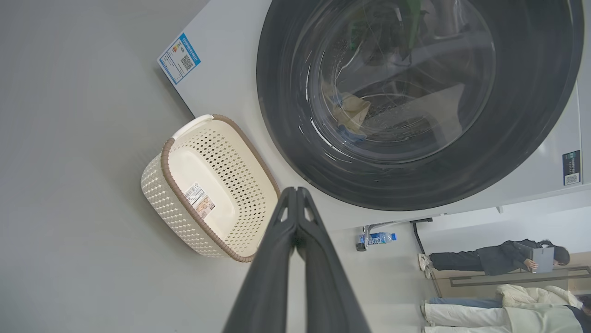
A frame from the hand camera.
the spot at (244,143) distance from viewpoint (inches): 20
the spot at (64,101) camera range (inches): 15
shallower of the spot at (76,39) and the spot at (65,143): spot at (65,143)
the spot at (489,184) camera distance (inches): 14
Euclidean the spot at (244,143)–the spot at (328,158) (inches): 8
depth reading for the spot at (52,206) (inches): 13
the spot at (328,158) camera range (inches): 19
